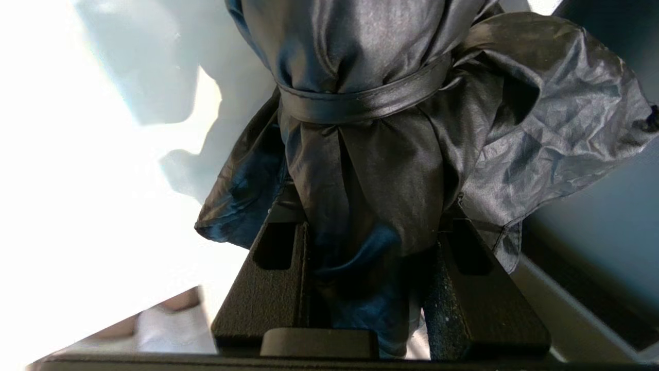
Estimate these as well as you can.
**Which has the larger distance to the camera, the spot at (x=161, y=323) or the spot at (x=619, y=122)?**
spot at (x=161, y=323)

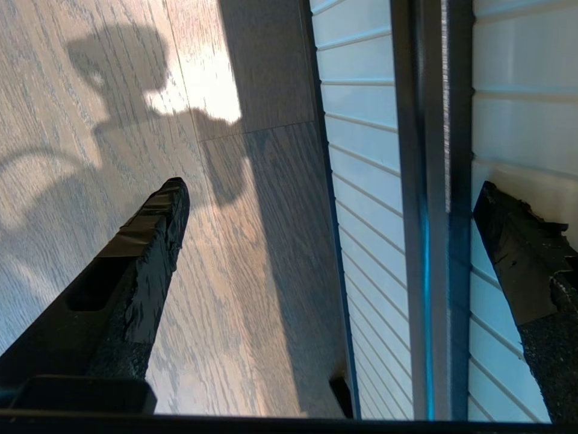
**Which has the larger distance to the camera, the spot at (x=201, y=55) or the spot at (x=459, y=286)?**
spot at (x=201, y=55)

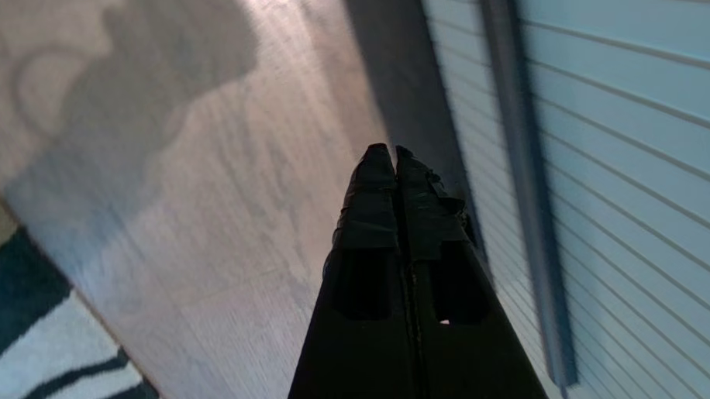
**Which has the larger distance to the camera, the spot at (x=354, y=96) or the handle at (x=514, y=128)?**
spot at (x=354, y=96)

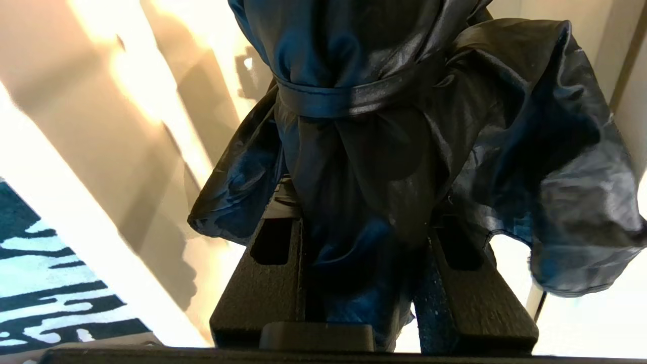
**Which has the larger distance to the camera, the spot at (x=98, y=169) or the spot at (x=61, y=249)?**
spot at (x=61, y=249)

